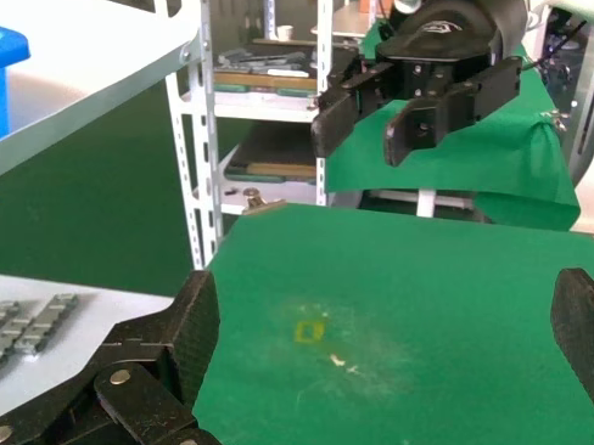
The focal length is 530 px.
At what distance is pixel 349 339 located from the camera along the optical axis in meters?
0.590

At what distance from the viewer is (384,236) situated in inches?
30.85

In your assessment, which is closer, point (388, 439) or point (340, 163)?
point (388, 439)

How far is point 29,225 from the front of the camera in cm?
242.9

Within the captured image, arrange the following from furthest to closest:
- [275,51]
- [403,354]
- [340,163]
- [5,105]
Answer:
[275,51]
[340,163]
[403,354]
[5,105]

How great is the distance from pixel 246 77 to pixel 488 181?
0.892 meters

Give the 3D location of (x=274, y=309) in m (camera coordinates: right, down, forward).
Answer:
(-0.026, 0.105, 0.636)

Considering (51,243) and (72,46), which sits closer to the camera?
(72,46)

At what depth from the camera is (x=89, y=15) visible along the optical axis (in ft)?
2.056

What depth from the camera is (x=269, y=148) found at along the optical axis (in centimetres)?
229.2

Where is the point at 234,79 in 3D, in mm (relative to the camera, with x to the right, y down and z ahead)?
(-206, -481, 1843)

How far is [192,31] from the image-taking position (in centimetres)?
63.5

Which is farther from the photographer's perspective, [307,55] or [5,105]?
[307,55]

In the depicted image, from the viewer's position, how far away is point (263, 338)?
0.590m

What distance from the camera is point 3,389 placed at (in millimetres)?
680

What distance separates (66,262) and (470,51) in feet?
6.995

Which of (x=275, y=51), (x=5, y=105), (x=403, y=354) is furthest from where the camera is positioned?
(x=275, y=51)

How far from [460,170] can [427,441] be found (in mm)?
1080

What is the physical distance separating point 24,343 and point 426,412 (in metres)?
0.543

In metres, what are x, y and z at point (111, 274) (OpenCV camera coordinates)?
(-0.715, 0.204, 2.124)

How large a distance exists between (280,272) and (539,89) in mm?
1226

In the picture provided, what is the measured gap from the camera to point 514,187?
55.07 inches

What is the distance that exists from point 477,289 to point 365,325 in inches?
6.71
